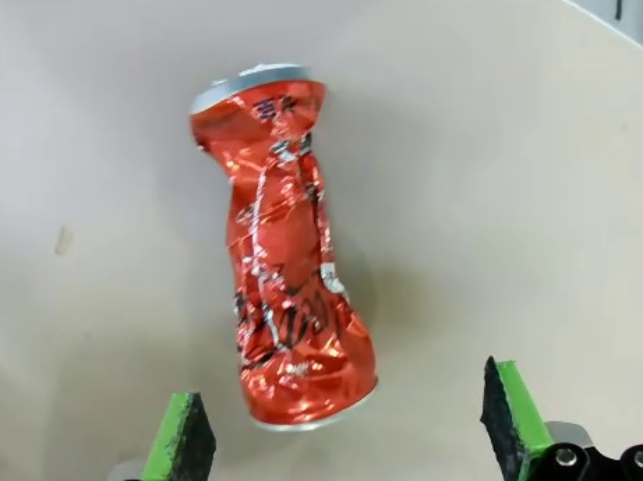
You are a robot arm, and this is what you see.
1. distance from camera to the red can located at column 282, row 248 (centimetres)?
16.9 centimetres
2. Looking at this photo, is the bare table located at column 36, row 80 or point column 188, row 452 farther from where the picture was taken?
the bare table located at column 36, row 80
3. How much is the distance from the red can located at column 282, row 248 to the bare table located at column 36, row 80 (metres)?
0.143 metres
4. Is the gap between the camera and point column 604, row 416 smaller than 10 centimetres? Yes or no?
no
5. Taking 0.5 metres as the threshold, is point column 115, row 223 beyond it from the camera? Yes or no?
no
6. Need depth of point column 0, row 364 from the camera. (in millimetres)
208 millimetres
